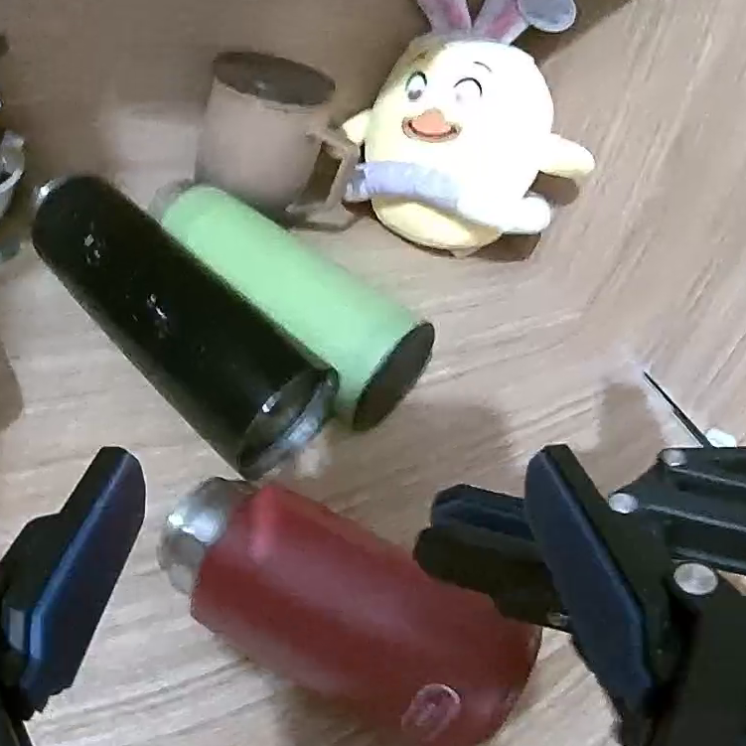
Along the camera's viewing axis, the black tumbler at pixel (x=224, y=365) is 255 mm out.
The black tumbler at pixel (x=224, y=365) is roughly 57 mm across.
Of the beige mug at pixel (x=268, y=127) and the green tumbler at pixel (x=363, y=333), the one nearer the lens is the green tumbler.
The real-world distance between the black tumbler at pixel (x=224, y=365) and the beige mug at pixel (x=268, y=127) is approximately 206 mm.
